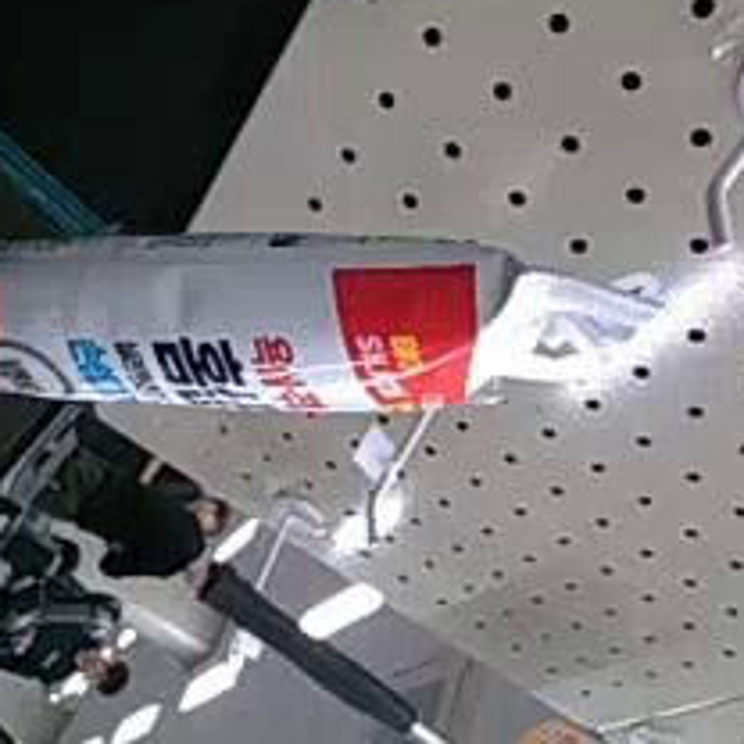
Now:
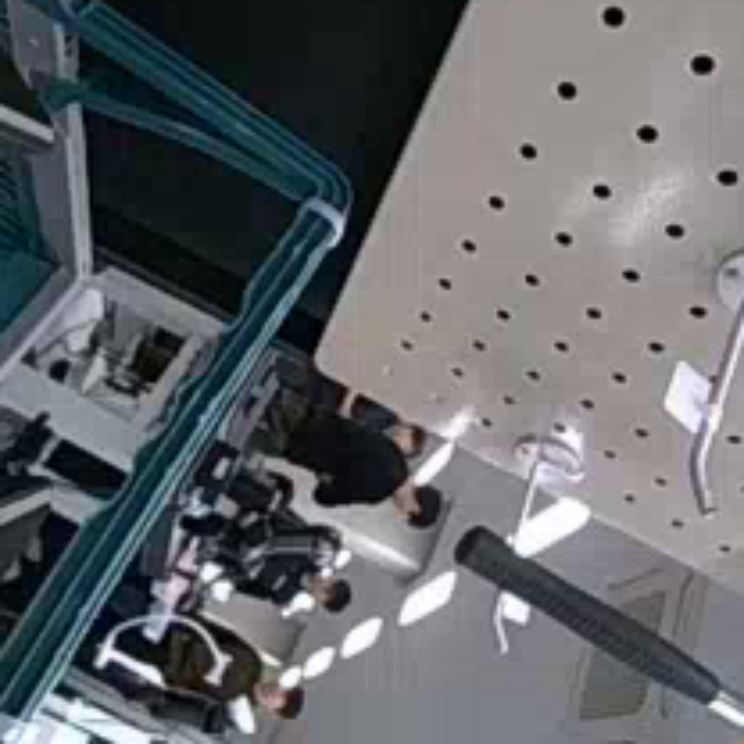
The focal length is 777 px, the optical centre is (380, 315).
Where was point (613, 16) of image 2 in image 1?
[349, 155]
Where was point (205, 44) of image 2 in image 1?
[24, 113]
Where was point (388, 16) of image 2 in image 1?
[184, 121]
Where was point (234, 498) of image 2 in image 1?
[8, 560]
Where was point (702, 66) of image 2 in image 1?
[411, 202]
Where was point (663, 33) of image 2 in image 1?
[383, 175]
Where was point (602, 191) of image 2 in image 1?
hidden
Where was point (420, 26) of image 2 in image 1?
[210, 134]
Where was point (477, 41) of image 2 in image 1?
[248, 155]
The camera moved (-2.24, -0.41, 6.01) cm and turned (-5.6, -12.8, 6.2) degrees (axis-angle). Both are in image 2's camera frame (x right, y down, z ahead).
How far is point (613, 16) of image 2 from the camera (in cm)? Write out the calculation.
Same point in image 1: (349, 155)
Lens distortion: small
With the camera's turn undone = (349, 155) rotated by (5.6, 12.8, -6.2) degrees = (503, 66)
Disparity in x = 503 − 613 = -110 px
Pixels from centre = 503 − 380 = 123 px
Depth = (focal length × move right − pixels from centre × move ahead) ÷ disparity = (777 × (-2.24) − 123 × 6.01) ÷ (-110) = (-1740.48 − 739.23) ÷ (-110) = -2479.71 ÷ (-110) = 22.5 cm
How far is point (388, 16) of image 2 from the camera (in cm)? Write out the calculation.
Same point in image 1: (184, 121)
Lens distortion: small
With the camera's turn undone = (184, 121) rotated by (5.6, 12.8, -6.2) degrees = (335, 59)
Disparity in x = 335 − 388 = -53 px
Pixels from centre = 335 − 380 = -45 px
Depth = (focal length × move right − pixels from centre × move ahead) ÷ disparity = (777 × (-2.24) − (-45) × 6.01) ÷ (-53) = (-1740.48 − (-270.45)) ÷ (-53) = -1470.03 ÷ (-53) = 27.7 cm
